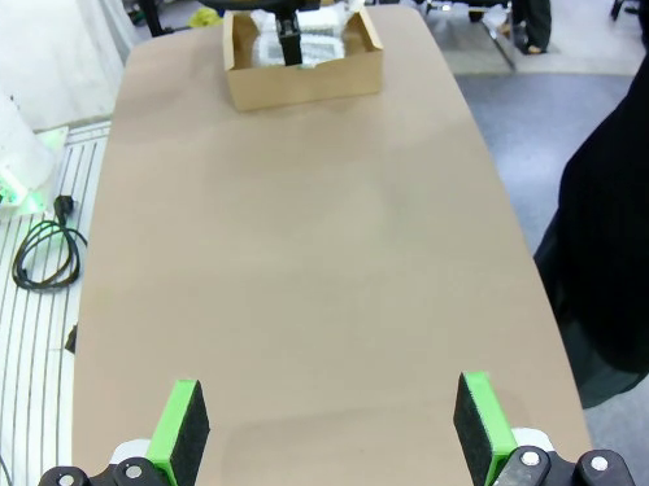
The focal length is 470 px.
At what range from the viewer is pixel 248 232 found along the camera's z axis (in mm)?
616

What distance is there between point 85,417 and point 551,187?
183.9cm

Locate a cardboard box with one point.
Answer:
[305,87]

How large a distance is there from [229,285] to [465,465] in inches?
13.70

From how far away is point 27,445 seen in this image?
590 mm

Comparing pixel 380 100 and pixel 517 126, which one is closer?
pixel 380 100

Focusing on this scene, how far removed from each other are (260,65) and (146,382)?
494 mm

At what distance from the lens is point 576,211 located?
0.659 m

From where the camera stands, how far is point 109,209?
654 mm

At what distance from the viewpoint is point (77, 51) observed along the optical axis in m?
1.662

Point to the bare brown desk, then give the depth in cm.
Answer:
(310, 271), 58.2 cm

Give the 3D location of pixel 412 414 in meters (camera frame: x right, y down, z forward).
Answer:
(0.094, 0.184, 0.481)

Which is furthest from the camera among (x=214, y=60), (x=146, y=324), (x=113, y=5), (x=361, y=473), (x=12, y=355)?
(x=113, y=5)

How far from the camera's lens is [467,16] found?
247.1cm

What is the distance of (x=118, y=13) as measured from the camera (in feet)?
6.360

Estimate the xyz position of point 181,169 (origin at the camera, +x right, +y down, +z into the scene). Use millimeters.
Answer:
(-215, -112, 685)

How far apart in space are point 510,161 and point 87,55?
5.974 feet

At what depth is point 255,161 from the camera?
68.4 centimetres

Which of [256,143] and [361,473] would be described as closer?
[361,473]
